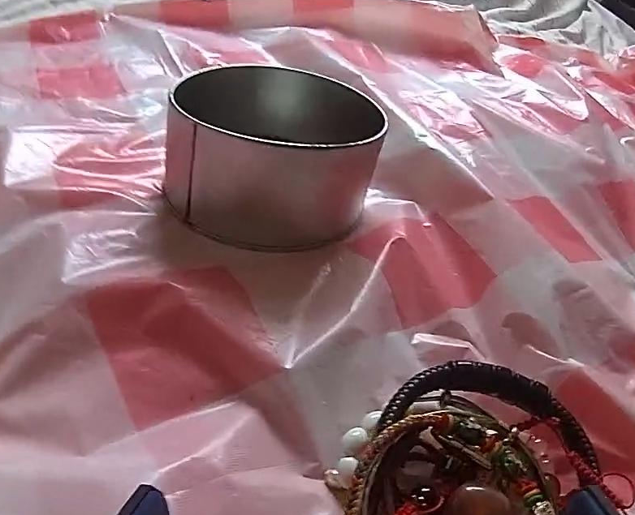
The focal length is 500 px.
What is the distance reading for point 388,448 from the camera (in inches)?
4.83

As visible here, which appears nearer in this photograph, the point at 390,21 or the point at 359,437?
the point at 359,437

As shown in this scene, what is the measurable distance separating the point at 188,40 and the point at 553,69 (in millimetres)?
345

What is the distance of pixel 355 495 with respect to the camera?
4.42 inches

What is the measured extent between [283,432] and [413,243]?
4.46 inches

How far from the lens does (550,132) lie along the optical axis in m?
0.34

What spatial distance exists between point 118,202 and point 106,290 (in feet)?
0.17

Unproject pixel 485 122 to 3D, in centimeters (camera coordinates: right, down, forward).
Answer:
(11.6, -9.9, 33.3)

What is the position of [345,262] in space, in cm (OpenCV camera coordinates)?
(1.2, 0.2, 21.2)

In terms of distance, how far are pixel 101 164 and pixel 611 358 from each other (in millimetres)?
253

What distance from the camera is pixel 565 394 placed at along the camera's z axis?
171 mm

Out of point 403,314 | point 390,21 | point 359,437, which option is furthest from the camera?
point 390,21

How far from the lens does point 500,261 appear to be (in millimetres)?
209

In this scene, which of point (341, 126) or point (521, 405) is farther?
point (341, 126)

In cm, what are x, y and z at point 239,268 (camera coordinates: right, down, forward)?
(-3.1, 0.4, 19.8)

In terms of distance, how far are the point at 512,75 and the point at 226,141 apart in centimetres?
37.2

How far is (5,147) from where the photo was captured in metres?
0.21

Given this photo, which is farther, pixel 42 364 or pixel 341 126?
pixel 341 126

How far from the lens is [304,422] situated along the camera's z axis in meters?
0.15

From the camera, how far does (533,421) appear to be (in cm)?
14.9

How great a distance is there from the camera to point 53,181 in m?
0.20

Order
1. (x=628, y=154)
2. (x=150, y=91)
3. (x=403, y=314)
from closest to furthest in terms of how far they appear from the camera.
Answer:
(x=403, y=314) → (x=150, y=91) → (x=628, y=154)

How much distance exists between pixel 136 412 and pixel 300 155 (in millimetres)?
107
